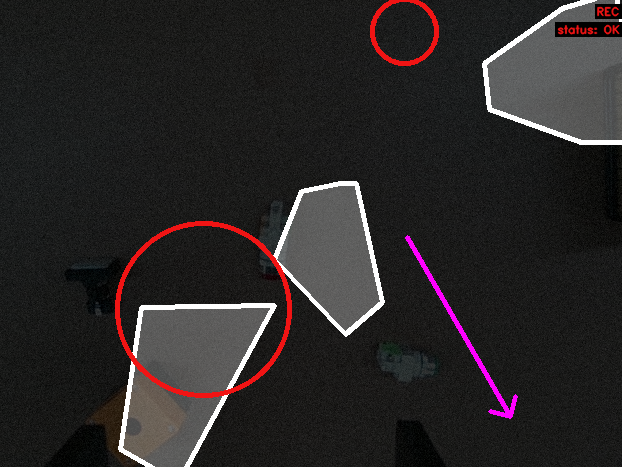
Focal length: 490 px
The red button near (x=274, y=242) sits 19.7 inches from the camera.
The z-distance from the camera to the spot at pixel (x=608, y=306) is 21.7 inches.
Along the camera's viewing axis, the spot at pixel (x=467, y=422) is 22.5 inches out.
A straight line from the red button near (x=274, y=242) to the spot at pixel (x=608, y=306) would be 14.8 inches long.
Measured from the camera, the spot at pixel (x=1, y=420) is 22.3 inches away.
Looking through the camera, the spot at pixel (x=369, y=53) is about 20.1 inches away.
